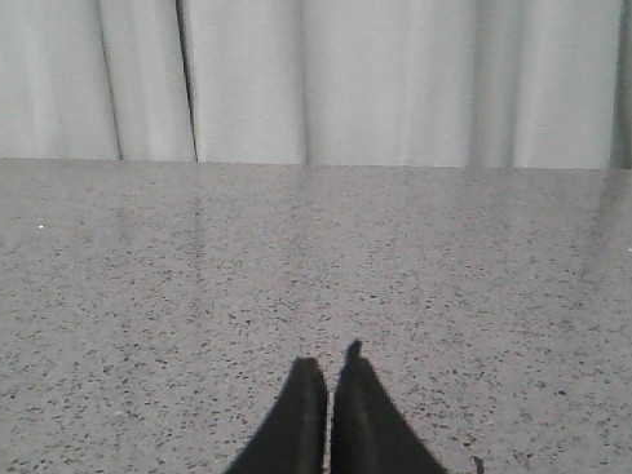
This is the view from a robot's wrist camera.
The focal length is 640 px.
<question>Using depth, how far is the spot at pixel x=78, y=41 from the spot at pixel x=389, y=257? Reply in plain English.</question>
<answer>The distance is about 0.371 meters.</answer>
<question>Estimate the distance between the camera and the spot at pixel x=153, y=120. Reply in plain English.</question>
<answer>Looks like 0.614 meters.</answer>
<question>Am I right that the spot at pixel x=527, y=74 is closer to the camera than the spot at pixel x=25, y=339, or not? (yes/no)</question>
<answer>no</answer>
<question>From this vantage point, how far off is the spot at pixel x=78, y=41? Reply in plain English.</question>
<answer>Around 0.588 meters.</answer>
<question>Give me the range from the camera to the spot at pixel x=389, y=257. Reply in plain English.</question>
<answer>It's about 0.412 meters away.</answer>
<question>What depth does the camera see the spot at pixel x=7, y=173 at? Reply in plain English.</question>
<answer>It's 0.593 meters away.</answer>
